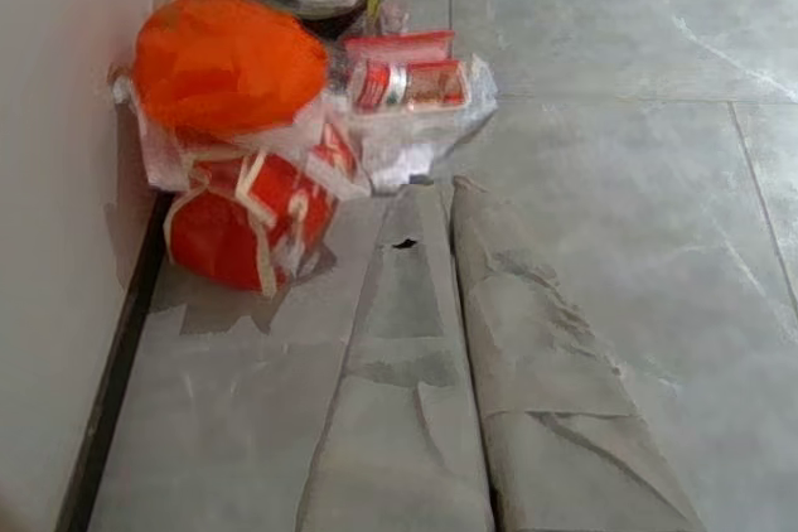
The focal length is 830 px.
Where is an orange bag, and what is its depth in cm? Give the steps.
Pixel: (230, 68)
Endpoints: (136, 50), (325, 81)
Size in pixels = √((325 − 136)² + (81 − 50)²) = 192 px
Physical size ≈ 19.0 cm
Depth = focal length × physical size / size in pixels = 830 × 19.0 / 192 = 82.1 cm
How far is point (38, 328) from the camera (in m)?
0.72
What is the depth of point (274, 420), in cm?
86.9
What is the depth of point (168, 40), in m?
0.81
